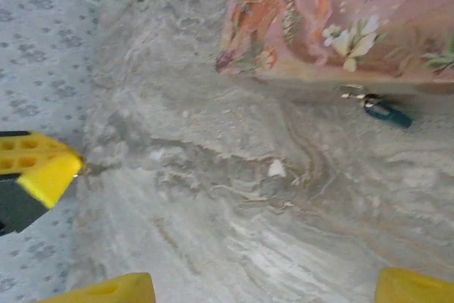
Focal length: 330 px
the box at pixel (387, 17) offset from gripper (L/R) - Right by 0.07 m
the padlock at pixel (387, 111) distance from fingertips - 0.16 m
approach-axis distance from the gripper tips to the box at pixel (387, 17) - 0.12 m
